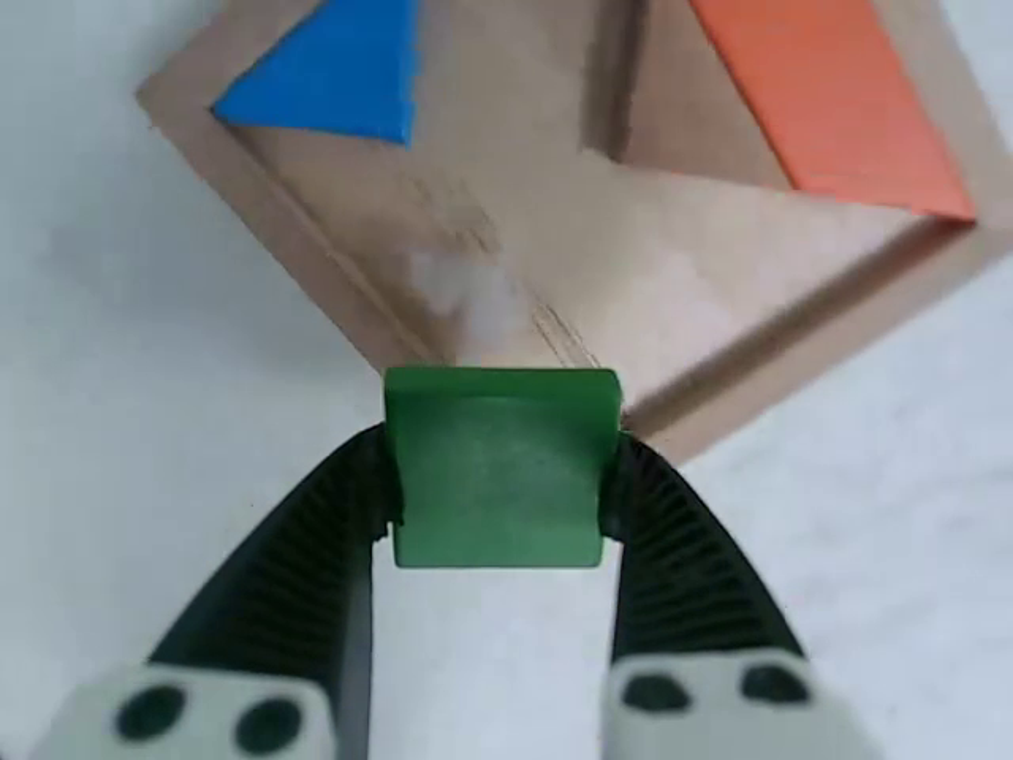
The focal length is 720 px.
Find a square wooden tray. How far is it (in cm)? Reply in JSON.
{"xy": [475, 271], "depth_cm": 16.0}
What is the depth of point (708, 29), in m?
0.142
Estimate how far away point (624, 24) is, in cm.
14.4
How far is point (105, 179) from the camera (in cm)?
14.9
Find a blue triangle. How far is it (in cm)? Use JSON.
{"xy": [333, 70], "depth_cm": 14.3}
